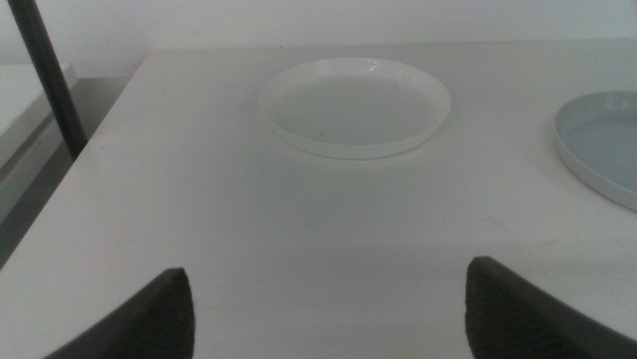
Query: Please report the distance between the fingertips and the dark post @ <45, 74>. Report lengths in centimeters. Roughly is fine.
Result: Approximately 37cm.
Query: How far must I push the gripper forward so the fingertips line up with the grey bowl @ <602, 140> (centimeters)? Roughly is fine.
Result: Approximately 29cm.
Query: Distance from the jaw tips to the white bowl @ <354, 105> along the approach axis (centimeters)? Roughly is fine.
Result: Approximately 36cm.
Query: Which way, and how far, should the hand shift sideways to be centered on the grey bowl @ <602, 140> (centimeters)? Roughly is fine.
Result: Right: 25cm.
